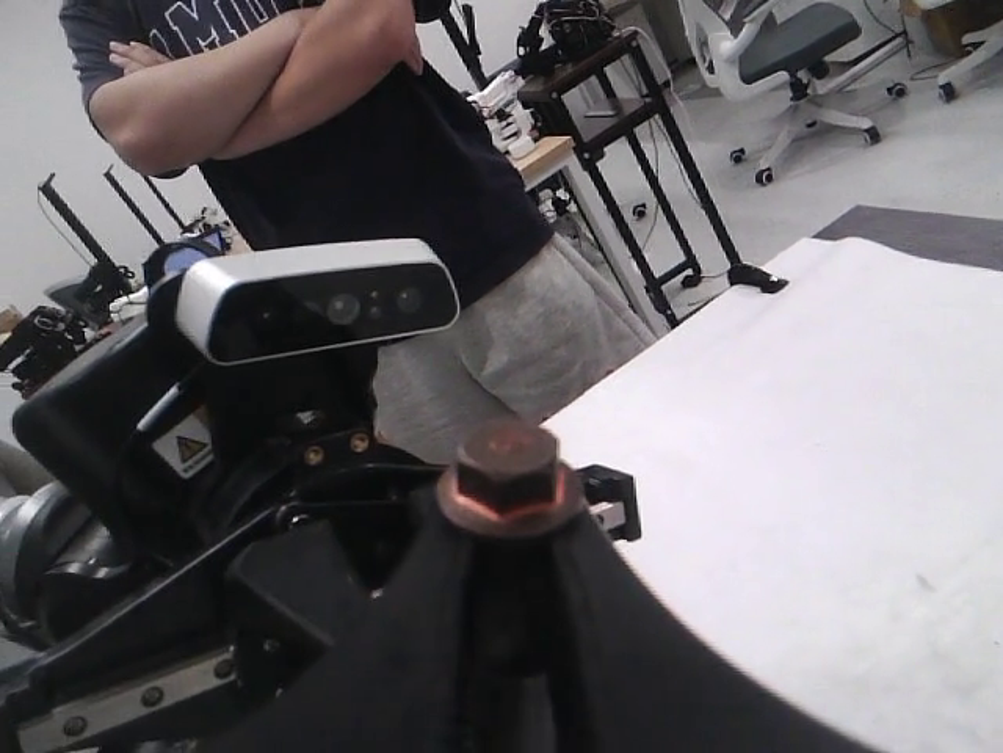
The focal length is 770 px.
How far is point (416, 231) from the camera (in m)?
1.011
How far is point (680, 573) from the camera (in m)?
0.506
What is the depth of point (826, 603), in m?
0.435
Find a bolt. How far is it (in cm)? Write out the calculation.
Location: (506, 463)
Opposite edges: (456, 468), (557, 468)
Apparent span = 557 − 456 = 101 px
Physical span ≈ 1.4 cm
Depth = focal length × physical span / apparent span = 770 × 1.4 / 101 = 10.7 cm
